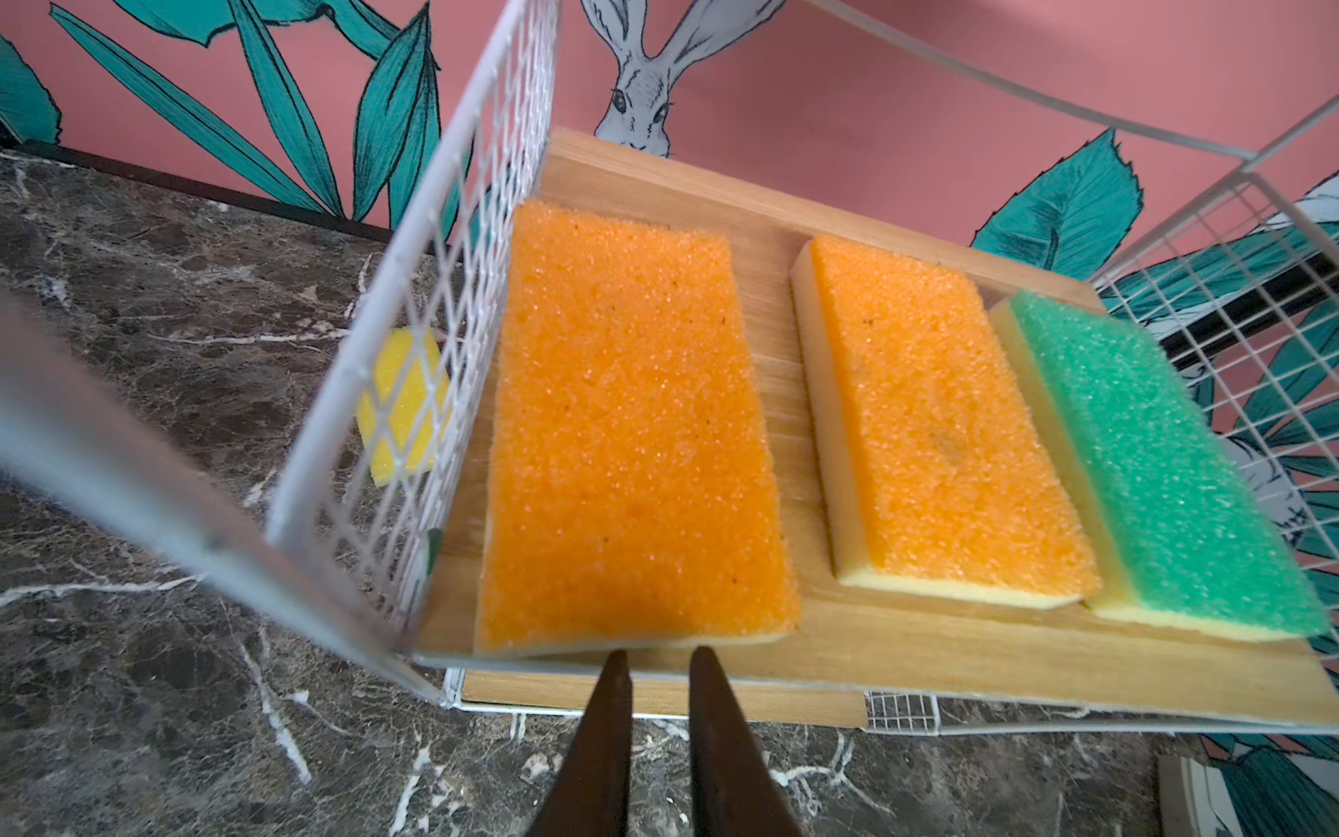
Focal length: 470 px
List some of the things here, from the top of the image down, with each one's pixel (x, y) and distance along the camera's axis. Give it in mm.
- orange sponge: [939, 478]; 129 mm
- orange sponge: [633, 499]; 104 mm
- green sponge: [1179, 539]; 143 mm

